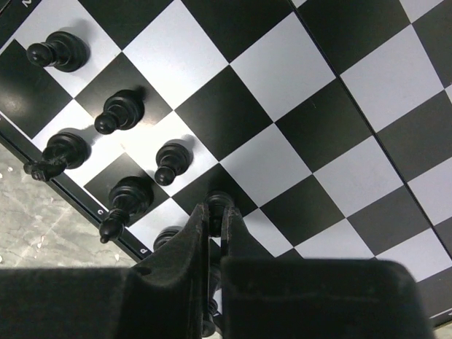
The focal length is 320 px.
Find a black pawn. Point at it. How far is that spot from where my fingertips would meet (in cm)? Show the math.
Where the fingertips would meet: at (220, 213), depth: about 14.9 cm
Black pawn: at (63, 54), depth: about 12.2 cm
Ahead = object depth - fingertip depth = 12.2 - 14.9 = -2.7 cm
Right of the fingertips: about -6.0 cm
Down from the fingertips: about -6.5 cm
Total distance = sqrt(ahead^2 + right^2 + down^2) = sqrt((-2.7)^2 + (-6.0)^2 + (-6.5)^2) = 9.2 cm
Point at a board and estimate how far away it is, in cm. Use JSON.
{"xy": [348, 107], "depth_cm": 13.6}
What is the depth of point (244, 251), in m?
0.090
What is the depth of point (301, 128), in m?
0.141
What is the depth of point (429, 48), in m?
0.124
